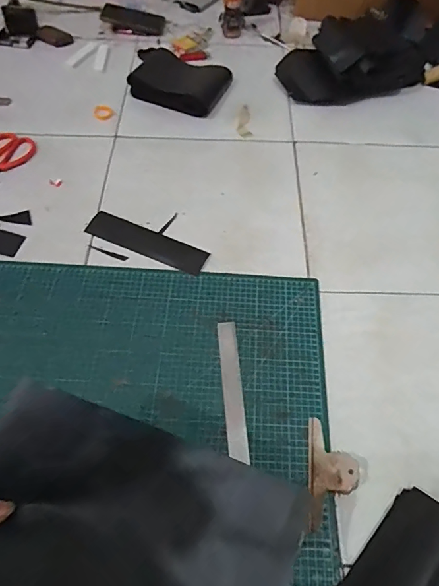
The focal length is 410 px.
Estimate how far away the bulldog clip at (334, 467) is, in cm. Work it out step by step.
Endpoints: (313, 417), (316, 530)
Real size ~ 15.0 cm
Apparent size = sqrt((316 - 313)**2 + (530 - 417)**2) = 113 px
Distance = focal length * real size / apparent size = 410 * 15.0 / 113 = 54.4 cm
